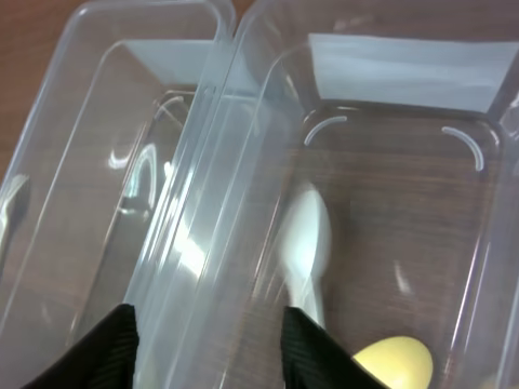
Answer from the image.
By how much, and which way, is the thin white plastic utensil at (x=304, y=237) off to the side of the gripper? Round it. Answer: 6 centimetres to the right
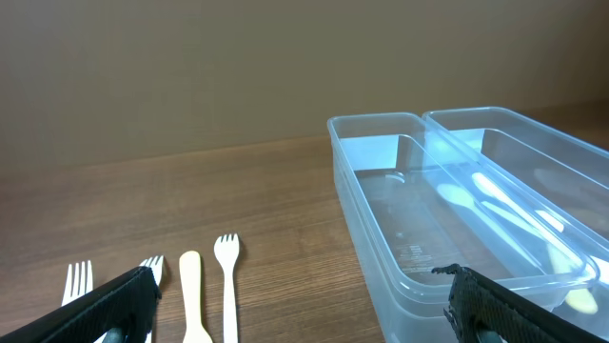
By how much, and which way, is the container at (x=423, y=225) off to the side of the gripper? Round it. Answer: 15 centimetres to the right
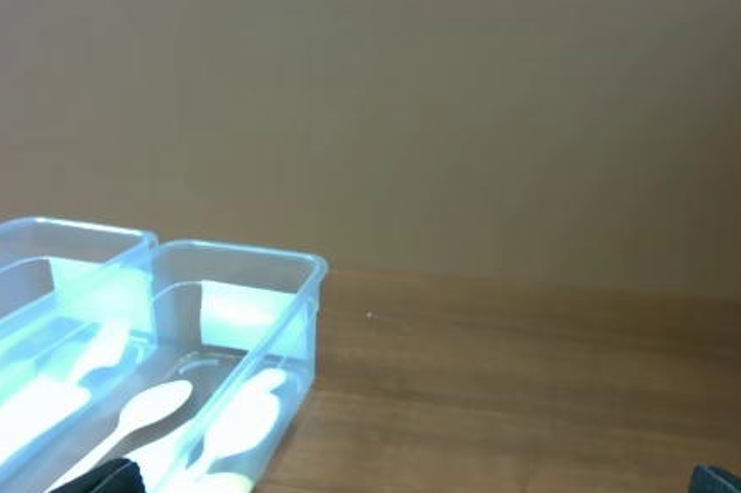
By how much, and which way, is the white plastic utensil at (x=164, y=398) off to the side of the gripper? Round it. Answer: 18 centimetres to the left
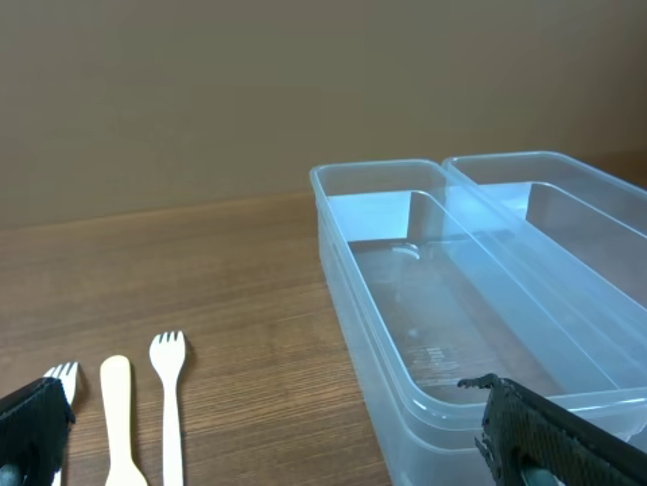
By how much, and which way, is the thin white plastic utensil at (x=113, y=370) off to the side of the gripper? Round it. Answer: 13 centimetres to the left
